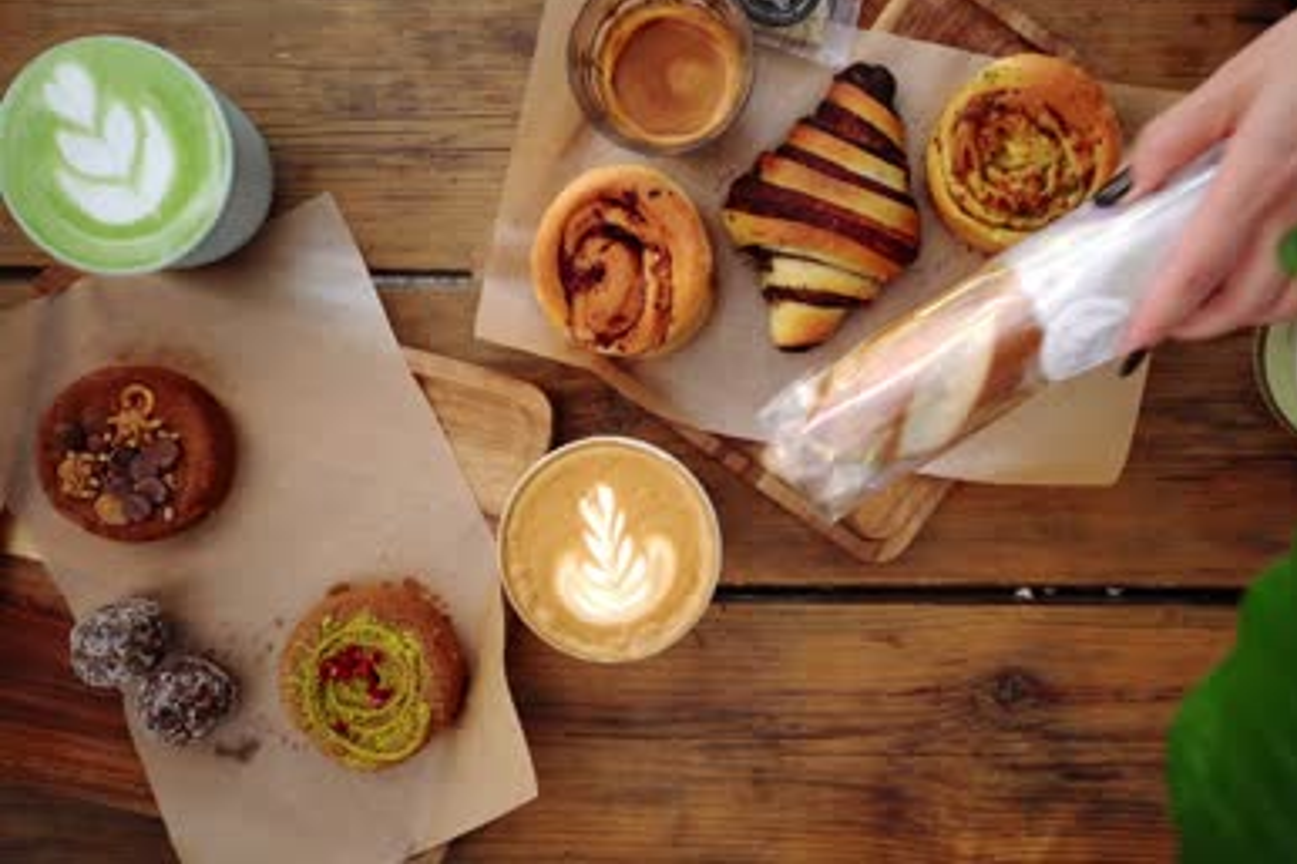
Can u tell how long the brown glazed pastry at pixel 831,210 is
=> I'd guess 12.5cm.
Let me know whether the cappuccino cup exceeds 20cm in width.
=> no
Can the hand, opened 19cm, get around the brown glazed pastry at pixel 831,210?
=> yes
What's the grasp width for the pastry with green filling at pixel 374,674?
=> Close to 8.0cm.
